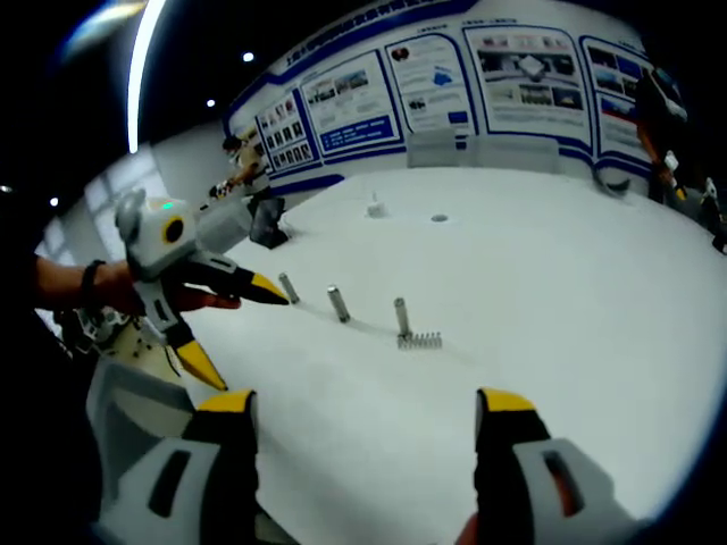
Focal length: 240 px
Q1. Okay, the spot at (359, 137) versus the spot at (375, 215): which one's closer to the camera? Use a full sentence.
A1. Depth-wise, of the spot at (359, 137) and the spot at (375, 215), the nearer is the spot at (375, 215).

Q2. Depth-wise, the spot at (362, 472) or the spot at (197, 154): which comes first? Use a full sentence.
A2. Comparing the spot at (362, 472) with the spot at (197, 154), the nearer to the camera is the spot at (362, 472).

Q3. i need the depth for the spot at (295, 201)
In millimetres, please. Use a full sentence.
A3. The spot at (295, 201) lies at roughly 3613 mm from the camera.

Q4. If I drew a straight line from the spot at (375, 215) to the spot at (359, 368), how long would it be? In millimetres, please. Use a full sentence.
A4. The spot at (375, 215) and the spot at (359, 368) are 431 mm apart.

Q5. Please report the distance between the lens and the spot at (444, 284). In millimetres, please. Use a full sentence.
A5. Along the camera's viewing axis, the spot at (444, 284) is 341 mm out.

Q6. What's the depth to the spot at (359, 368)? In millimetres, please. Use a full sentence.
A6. The estimated depth of the spot at (359, 368) from the camera is 263 mm.

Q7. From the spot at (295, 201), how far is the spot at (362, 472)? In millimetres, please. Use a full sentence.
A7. The Euclidean distance from the spot at (295, 201) to the spot at (362, 472) measures 3926 mm.

